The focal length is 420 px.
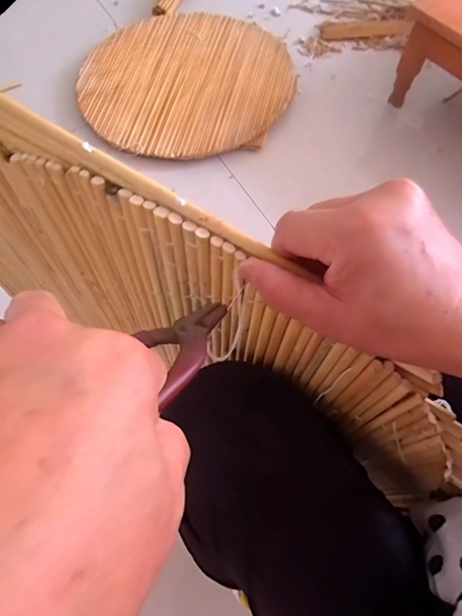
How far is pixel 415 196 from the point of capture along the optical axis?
18.0cm

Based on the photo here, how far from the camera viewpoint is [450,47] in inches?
34.11

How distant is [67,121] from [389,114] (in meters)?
0.850

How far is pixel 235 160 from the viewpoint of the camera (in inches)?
40.04

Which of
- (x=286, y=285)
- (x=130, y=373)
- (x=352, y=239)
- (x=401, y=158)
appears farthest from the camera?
(x=401, y=158)

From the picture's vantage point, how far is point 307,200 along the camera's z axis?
100.9cm

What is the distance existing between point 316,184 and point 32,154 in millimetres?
866

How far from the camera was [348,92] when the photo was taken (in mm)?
1127

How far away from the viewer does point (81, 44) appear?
1.249 metres

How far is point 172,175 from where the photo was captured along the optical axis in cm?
100.4

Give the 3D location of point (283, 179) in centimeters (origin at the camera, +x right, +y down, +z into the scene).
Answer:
(12.9, -31.7, 102.1)

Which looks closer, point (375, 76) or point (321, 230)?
point (321, 230)

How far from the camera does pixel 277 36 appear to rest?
1220 mm

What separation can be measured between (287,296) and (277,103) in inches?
39.29

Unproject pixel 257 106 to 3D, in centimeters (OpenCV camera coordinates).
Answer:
(6.7, -51.8, 106.5)

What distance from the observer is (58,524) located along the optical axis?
8.1 cm

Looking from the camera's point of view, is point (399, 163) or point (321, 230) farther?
point (399, 163)

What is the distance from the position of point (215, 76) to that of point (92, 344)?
1.200 m

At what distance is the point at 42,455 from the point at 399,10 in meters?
1.548

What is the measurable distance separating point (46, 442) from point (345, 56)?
137.2 centimetres

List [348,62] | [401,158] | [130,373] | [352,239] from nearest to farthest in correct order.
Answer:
[130,373] < [352,239] < [401,158] < [348,62]

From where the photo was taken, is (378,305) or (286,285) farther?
(286,285)

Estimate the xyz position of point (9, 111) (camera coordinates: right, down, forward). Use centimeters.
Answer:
(-13.0, -11.5, 24.3)
